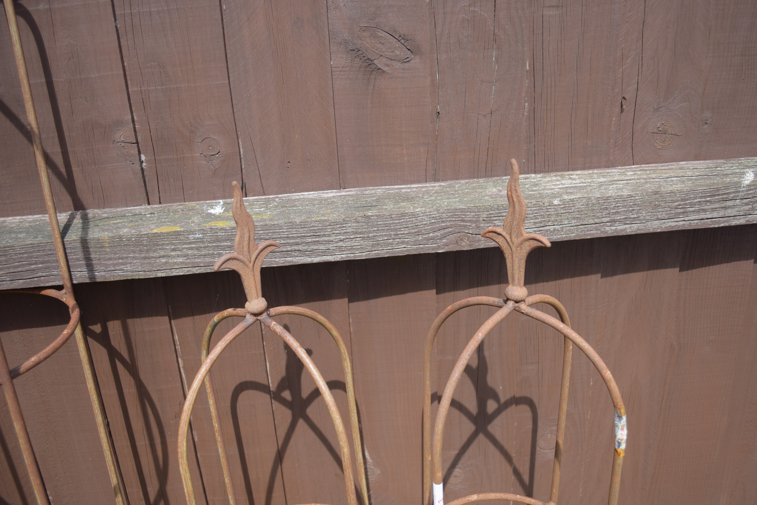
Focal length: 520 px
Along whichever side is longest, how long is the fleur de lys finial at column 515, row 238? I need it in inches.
Roughly 6 in at its longest.
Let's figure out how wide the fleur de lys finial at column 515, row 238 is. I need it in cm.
Approximately 7 cm.
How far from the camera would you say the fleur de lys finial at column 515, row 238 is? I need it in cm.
The fleur de lys finial at column 515, row 238 sits about 57 cm away.
